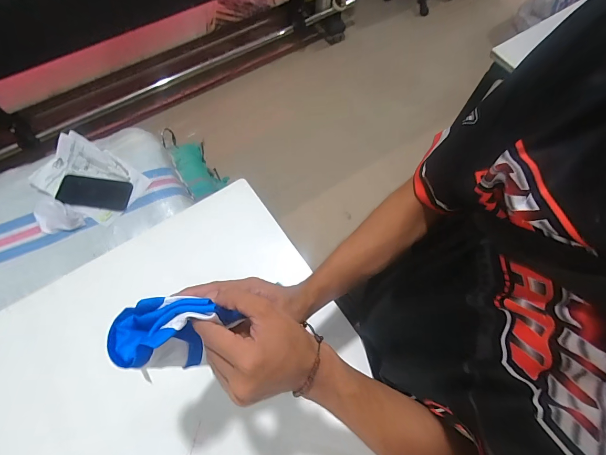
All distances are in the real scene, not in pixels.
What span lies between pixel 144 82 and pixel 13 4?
24.41 inches

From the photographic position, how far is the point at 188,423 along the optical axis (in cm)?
52.7

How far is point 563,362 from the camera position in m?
0.18

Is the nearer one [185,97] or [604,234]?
[604,234]

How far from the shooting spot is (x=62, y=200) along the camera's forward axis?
74.6 cm

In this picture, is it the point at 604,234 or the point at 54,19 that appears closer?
the point at 604,234

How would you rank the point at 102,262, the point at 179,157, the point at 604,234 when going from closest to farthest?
the point at 604,234 < the point at 102,262 < the point at 179,157

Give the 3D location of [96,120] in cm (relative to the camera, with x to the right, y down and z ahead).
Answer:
(-122.5, -63.5, 180.4)

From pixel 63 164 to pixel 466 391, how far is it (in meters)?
0.99

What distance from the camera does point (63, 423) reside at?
0.57 m

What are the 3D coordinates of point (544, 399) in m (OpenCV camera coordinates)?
(0.146, 0.104, 0.183)

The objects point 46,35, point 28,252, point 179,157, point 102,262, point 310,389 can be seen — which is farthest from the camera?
point 46,35

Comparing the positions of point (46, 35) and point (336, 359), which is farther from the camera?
point (46, 35)

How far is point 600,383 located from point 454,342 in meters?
0.12

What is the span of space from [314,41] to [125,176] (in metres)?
1.84

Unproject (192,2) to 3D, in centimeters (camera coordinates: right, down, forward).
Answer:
(-62.4, -127.7, 172.2)

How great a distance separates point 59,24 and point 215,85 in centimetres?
84.8

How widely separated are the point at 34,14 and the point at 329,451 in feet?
6.13

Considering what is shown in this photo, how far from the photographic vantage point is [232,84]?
6.941 feet

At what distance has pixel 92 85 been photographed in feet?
5.33

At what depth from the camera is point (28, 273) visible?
693 mm

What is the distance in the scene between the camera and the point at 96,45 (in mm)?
1441

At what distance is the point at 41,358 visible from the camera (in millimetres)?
588
